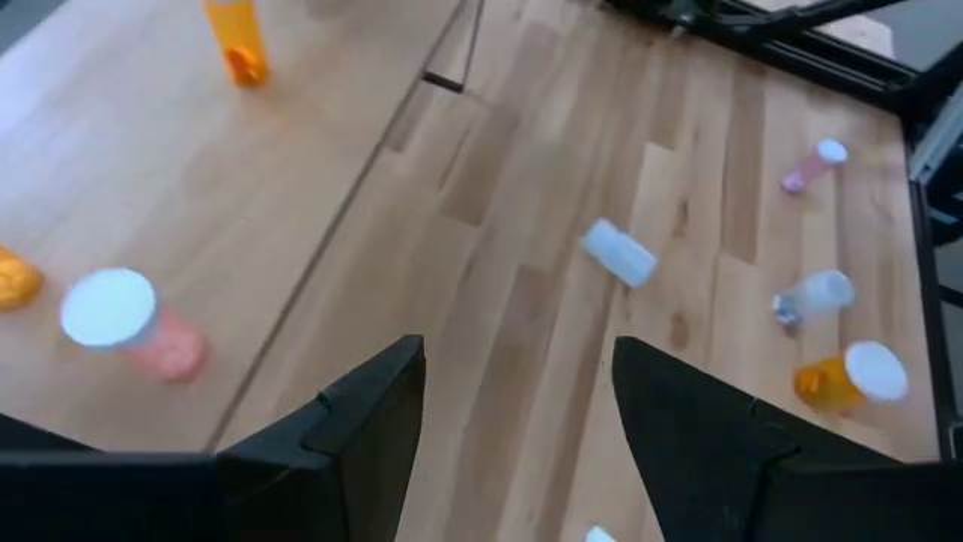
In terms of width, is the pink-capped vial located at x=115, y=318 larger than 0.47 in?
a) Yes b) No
a
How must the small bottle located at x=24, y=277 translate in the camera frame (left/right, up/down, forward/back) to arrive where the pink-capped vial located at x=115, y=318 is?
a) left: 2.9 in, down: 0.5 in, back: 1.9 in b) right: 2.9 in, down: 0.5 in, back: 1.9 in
b
